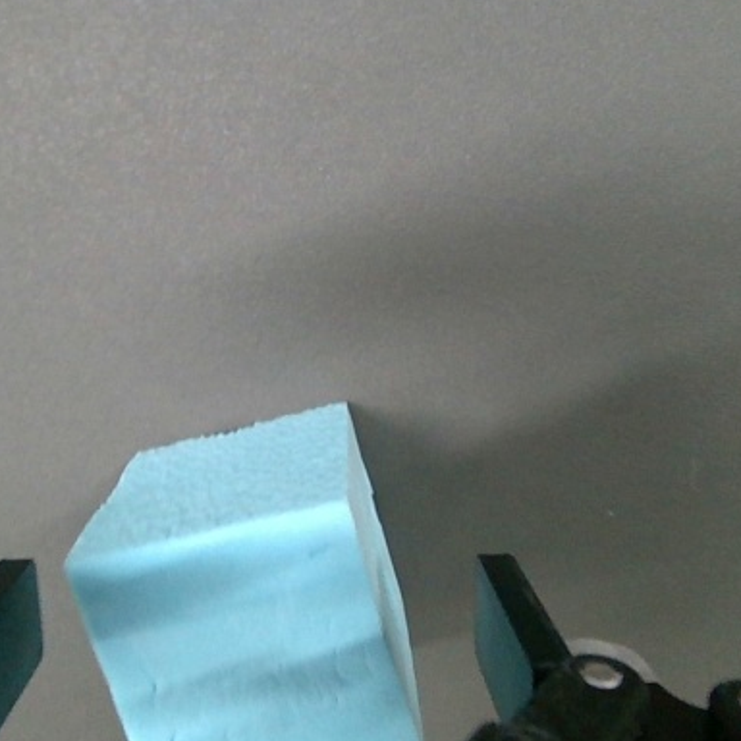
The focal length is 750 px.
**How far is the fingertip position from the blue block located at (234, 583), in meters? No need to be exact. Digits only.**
0.04

